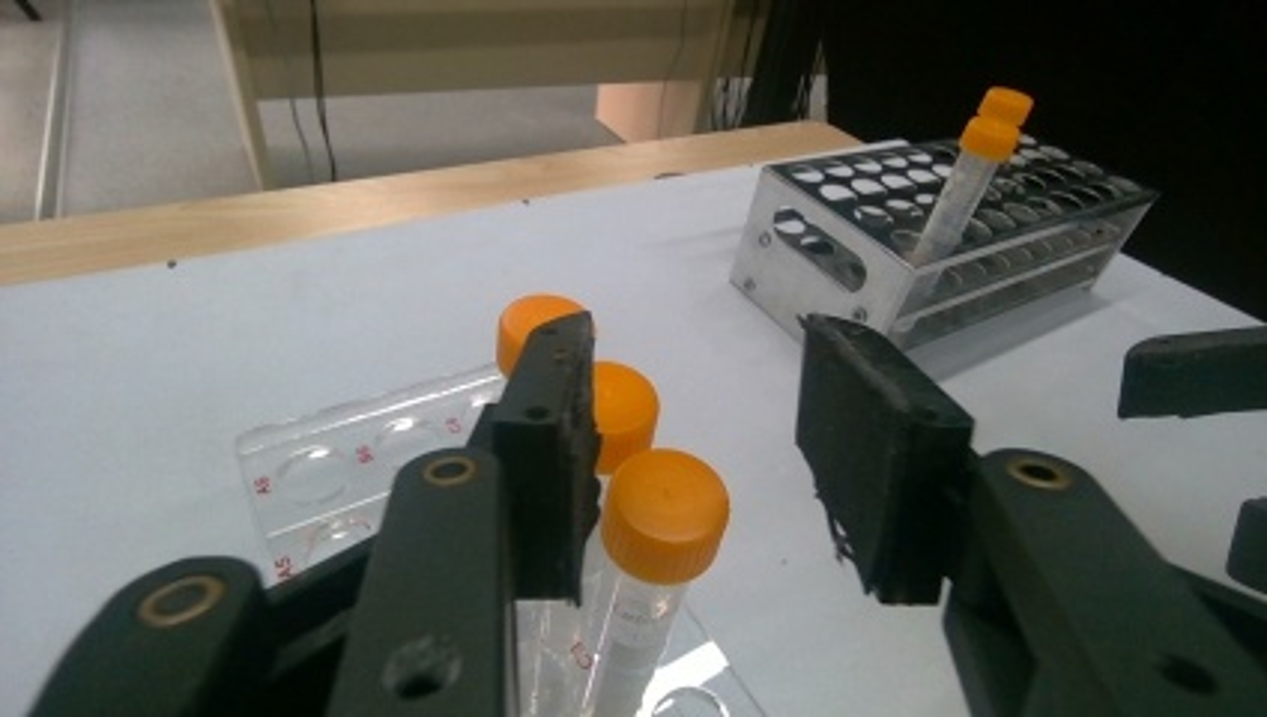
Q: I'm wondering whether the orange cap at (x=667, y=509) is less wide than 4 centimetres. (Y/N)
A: Y
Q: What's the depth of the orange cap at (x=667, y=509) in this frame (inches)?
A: 4.1
